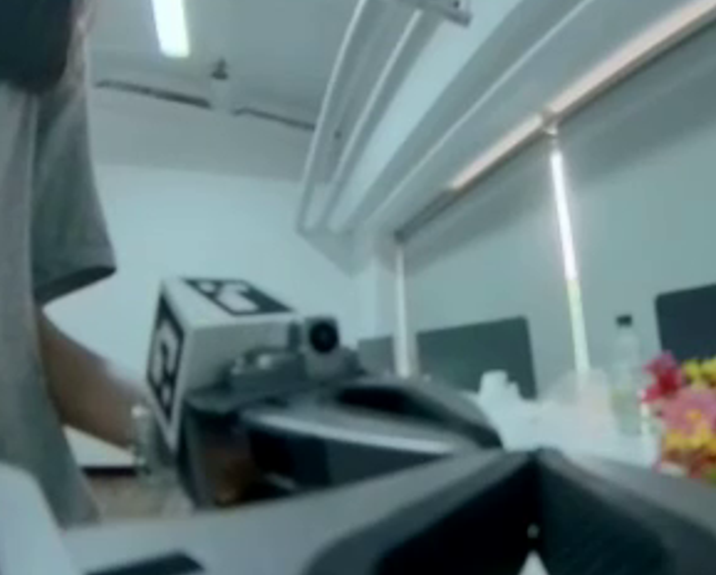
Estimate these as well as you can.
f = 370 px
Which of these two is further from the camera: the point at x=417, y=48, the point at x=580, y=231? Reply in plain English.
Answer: That would be the point at x=417, y=48.
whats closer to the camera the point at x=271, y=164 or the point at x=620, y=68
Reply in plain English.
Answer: It looks like the point at x=620, y=68 is nearer.
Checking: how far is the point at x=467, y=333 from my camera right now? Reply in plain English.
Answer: Looks like 1.26 metres.
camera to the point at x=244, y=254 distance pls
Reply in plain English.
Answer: Looks like 3.66 metres.
